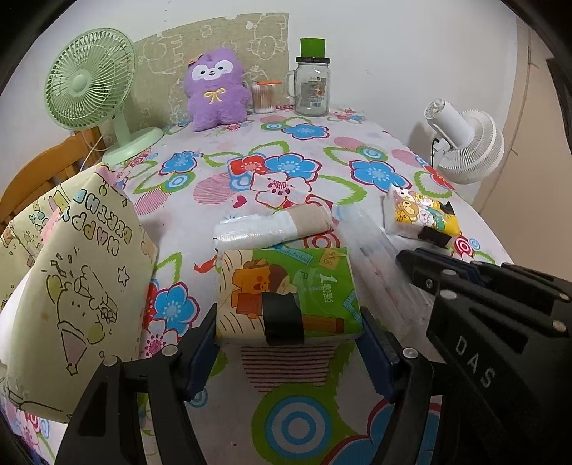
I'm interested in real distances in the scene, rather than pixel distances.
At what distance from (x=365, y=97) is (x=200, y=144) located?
49.6 cm

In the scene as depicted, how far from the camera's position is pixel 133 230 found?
0.433ft

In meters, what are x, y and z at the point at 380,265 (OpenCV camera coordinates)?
(0.067, 0.012, 0.150)

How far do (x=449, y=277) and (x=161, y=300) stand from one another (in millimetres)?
186

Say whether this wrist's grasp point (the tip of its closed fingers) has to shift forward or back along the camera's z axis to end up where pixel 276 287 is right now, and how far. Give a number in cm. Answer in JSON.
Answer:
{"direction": "back", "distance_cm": 2.5}

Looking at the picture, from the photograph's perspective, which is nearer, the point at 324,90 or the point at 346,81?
the point at 324,90

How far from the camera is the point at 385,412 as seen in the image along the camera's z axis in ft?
0.30

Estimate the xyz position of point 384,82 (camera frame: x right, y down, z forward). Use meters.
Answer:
(0.286, -0.500, 0.468)

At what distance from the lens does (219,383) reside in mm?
109

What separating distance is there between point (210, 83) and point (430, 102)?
69.9cm

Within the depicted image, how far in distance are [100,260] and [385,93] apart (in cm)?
75.0

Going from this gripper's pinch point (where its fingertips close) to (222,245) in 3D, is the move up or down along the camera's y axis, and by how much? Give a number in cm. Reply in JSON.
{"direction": "up", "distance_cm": 3.8}

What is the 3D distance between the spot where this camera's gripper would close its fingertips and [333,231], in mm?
83

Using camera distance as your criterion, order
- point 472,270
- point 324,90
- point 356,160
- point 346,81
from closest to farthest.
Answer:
point 472,270
point 356,160
point 324,90
point 346,81

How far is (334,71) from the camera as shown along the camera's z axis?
44.0 centimetres

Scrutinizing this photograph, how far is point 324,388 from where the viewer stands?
0.11 m

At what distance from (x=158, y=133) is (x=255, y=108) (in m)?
0.24

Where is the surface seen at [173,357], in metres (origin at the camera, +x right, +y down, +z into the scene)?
(-0.043, 0.041, 0.068)

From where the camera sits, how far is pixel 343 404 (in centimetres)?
10.0

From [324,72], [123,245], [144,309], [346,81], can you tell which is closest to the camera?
[123,245]

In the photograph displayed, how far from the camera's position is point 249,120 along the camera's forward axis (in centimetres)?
40.4

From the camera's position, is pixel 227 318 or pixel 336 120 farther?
pixel 336 120

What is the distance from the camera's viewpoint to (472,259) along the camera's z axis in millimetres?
160

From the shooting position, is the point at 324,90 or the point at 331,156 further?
the point at 324,90

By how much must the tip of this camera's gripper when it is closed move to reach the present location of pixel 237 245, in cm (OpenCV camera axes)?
(-3.8, -3.8, 3.3)

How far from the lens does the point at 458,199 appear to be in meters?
0.23

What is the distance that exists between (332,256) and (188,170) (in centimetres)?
25.0
